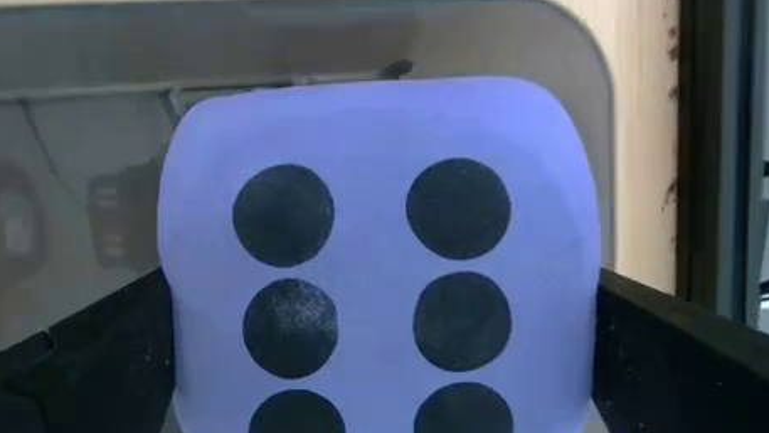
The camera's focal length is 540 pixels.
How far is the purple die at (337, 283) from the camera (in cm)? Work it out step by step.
Real size ≈ 7.0 cm
Edges: (170, 283), (596, 283)
Apparent size = 596 - 170 = 426 px
Distance from the camera = focal length · real size / apparent size = 540 · 7.0 / 426 = 8.9 cm
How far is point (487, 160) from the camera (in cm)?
8.5
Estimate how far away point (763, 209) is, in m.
0.208
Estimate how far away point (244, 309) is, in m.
0.088
